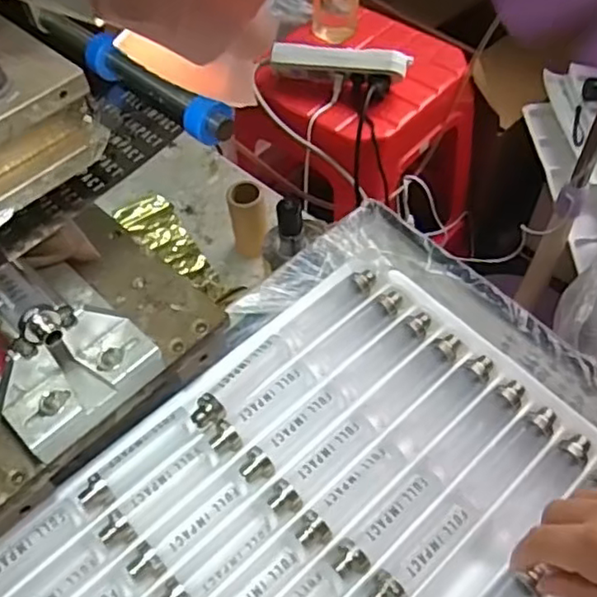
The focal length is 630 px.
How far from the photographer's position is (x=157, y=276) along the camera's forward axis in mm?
446

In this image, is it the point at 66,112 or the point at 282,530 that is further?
the point at 282,530

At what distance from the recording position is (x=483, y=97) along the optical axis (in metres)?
1.04

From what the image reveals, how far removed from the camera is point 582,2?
640mm

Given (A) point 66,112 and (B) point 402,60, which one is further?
(B) point 402,60

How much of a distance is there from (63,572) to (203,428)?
0.387 ft

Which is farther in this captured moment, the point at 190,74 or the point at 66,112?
the point at 66,112

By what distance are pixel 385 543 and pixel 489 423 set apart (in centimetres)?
11.0

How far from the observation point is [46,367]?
1.220ft

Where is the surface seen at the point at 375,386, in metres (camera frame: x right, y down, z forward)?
(0.054, 0.062, 0.445)

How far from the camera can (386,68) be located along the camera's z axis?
0.90 meters

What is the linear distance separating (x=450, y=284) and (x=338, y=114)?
0.49 meters

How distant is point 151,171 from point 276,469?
1.281ft

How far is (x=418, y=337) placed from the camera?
0.46 metres

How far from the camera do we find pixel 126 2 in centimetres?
9.5

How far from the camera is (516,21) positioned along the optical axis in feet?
2.19

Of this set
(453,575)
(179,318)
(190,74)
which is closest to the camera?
(190,74)

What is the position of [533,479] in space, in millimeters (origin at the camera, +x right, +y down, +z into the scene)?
(152, 116, 408)

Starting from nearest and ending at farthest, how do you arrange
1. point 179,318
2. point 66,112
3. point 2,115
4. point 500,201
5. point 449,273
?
point 2,115 < point 66,112 < point 179,318 < point 449,273 < point 500,201

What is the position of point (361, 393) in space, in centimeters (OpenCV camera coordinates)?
(4.4, 6.6, 44.2)

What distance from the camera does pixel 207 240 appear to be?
0.61 metres

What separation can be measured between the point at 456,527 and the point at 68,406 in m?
0.24

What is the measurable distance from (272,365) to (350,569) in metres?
0.15
